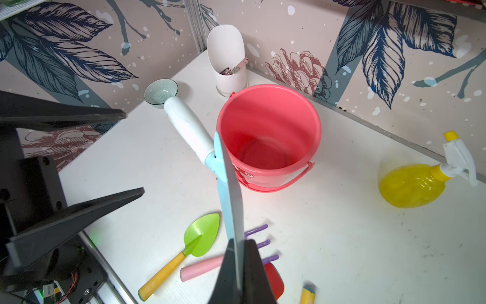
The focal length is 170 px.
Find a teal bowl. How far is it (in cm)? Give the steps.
Pixel: (162, 89)
Opposite edges: (149, 103), (172, 80)
Apparent size = sqrt((172 - 149)^2 + (103 - 80)^2) = 33 px
Real size ≈ 11.0 cm
Distance from the camera = focal length * real size / apparent size = 170 * 11.0 / 33 = 56.7 cm
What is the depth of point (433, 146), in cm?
51.4
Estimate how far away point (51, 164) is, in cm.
15.7
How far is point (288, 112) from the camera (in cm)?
42.0
